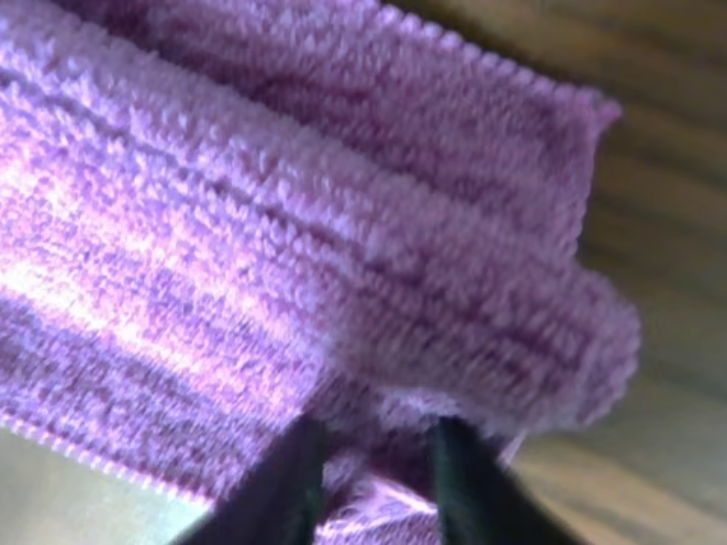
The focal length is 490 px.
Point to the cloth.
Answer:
[271,259]

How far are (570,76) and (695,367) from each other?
5.1cm

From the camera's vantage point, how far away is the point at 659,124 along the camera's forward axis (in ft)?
0.21

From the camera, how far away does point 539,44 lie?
0.209 ft

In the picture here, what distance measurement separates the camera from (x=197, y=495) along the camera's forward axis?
0.340ft

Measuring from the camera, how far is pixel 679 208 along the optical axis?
0.07 metres

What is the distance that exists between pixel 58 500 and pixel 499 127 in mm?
163

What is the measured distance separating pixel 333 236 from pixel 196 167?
0.02 meters

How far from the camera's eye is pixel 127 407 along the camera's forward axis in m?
0.10

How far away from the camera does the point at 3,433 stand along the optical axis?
0.14 metres

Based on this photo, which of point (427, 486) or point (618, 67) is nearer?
point (618, 67)

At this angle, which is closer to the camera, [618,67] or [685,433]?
[618,67]

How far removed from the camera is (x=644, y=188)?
68 millimetres

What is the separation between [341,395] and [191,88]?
5.6 centimetres

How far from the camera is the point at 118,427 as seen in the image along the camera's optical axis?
0.335 feet

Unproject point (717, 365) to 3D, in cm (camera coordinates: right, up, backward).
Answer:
(5.6, -1.5, -7.7)

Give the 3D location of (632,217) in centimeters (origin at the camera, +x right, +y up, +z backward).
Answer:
(3.9, 0.8, -7.0)
